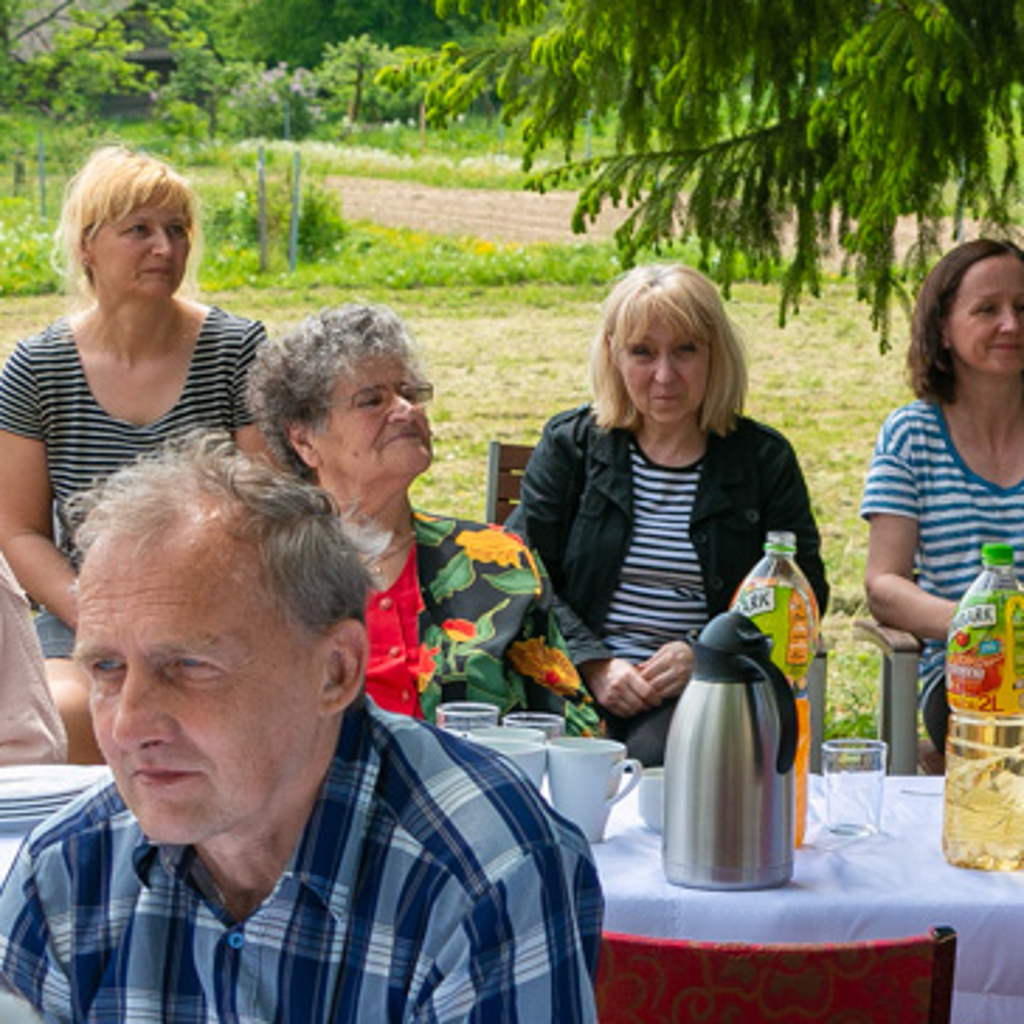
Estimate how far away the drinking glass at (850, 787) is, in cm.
300.8
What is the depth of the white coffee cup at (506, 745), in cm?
297.7
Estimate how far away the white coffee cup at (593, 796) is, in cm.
288.6
